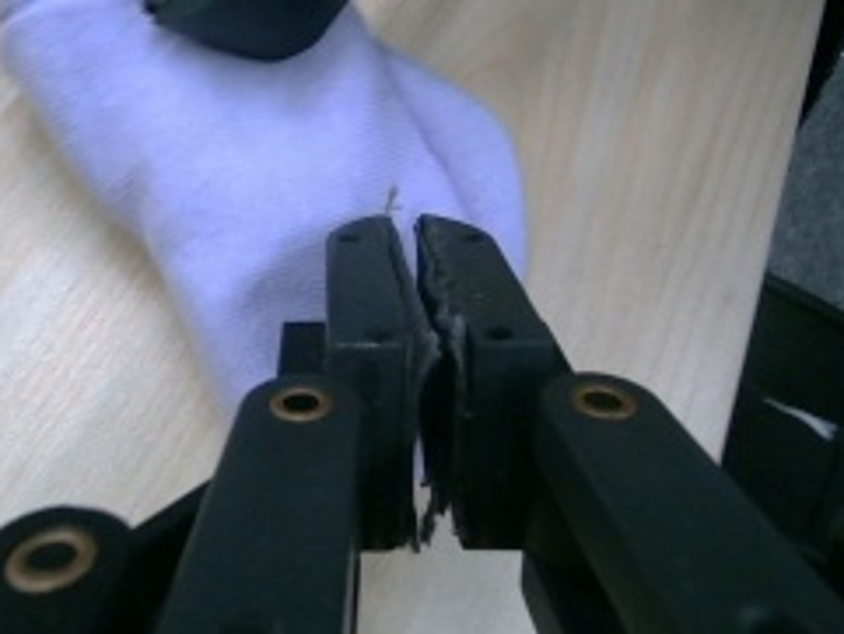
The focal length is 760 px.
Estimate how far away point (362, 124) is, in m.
0.115
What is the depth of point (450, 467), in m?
0.078
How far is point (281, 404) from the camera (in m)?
0.067
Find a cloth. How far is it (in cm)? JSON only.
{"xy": [236, 152], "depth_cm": 11.6}
